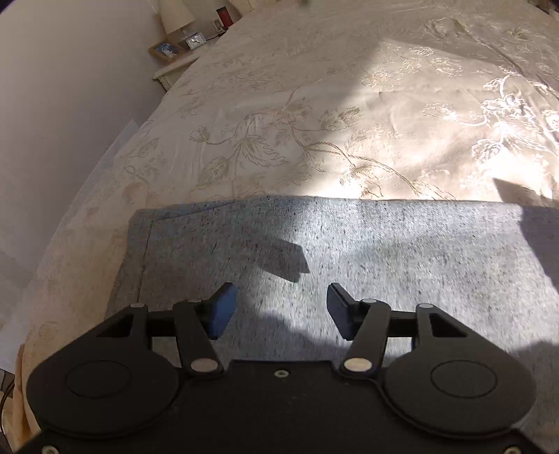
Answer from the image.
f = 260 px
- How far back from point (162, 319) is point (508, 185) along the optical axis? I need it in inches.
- Around 4.1 inches, I think.
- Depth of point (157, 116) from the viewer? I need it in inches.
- About 21.7 inches.
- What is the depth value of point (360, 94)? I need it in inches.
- Somewhere near 13.5 inches.
